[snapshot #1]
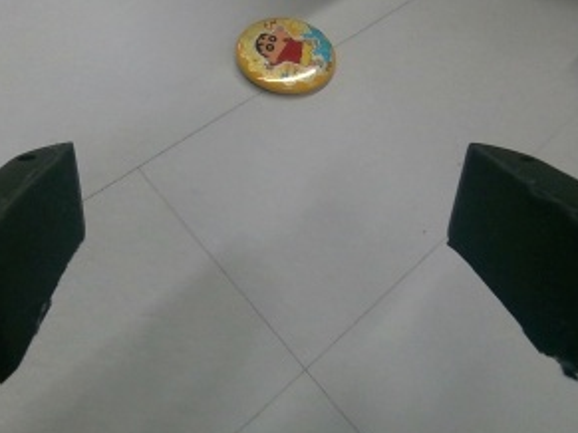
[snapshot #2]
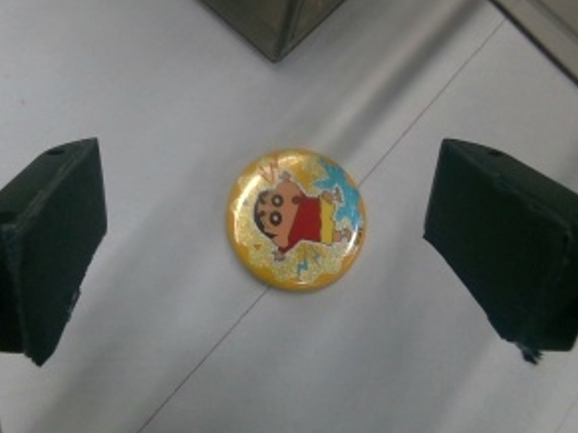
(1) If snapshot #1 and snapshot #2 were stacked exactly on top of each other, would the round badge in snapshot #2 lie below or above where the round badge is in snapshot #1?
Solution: Below.
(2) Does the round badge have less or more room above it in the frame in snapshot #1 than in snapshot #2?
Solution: Less.
